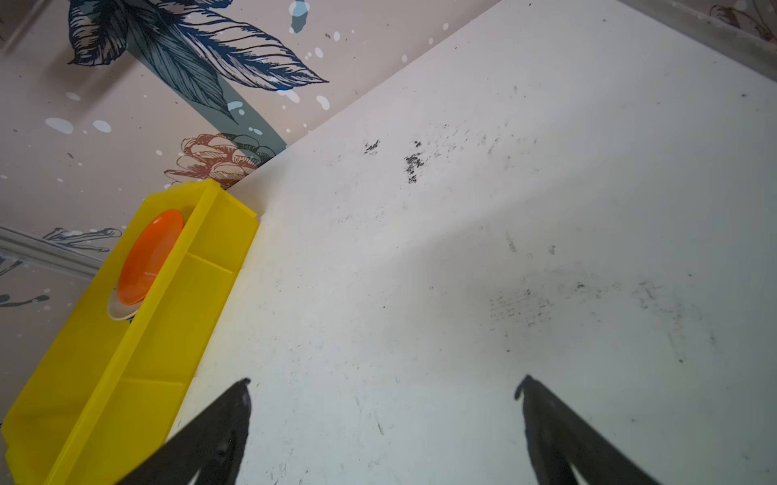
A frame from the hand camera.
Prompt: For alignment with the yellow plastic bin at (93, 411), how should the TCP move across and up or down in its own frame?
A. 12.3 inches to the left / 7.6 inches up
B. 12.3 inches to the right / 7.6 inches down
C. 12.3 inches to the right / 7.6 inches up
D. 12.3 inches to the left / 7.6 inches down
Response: D. 12.3 inches to the left / 7.6 inches down

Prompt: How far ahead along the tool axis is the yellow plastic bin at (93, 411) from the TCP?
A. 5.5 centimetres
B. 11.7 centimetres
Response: B. 11.7 centimetres

